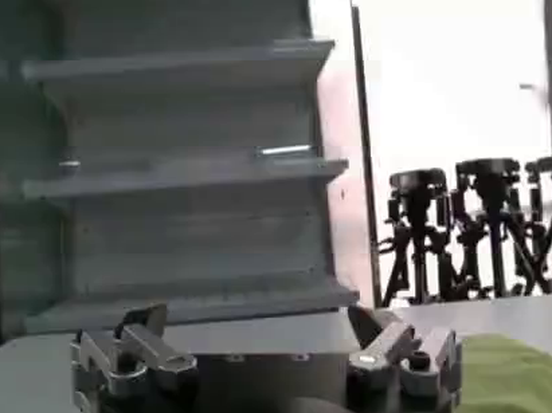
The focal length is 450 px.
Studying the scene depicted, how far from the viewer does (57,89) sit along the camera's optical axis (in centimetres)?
131.2

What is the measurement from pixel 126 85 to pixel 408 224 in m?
0.98

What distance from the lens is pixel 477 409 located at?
36.1 cm

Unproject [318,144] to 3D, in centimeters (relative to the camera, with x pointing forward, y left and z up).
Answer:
(162.8, -15.1, 22.6)

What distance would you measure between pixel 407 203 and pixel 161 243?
0.81 m

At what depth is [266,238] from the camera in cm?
155.5

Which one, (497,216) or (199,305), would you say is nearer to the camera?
(199,305)

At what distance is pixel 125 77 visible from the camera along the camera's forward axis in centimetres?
126.1

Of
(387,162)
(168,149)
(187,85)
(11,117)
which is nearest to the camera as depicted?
(11,117)

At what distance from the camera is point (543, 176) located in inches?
64.68

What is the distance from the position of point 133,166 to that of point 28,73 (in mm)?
465

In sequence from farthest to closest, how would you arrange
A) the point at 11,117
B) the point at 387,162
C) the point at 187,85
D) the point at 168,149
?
the point at 387,162, the point at 168,149, the point at 187,85, the point at 11,117

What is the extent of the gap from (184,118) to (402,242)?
850mm

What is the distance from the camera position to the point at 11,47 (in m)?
1.16

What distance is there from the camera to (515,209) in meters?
1.55

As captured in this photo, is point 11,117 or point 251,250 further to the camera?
point 251,250

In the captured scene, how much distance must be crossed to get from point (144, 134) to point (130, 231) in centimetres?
34.6

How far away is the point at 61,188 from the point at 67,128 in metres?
0.46

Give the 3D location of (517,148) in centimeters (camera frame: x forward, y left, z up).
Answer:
(193.0, -99.2, 24.2)

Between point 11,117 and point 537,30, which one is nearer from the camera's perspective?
point 11,117

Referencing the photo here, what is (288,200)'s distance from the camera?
1.57 meters

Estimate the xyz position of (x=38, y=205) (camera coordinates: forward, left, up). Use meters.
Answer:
(1.275, 0.720, 0.002)

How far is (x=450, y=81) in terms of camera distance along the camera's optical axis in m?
1.88
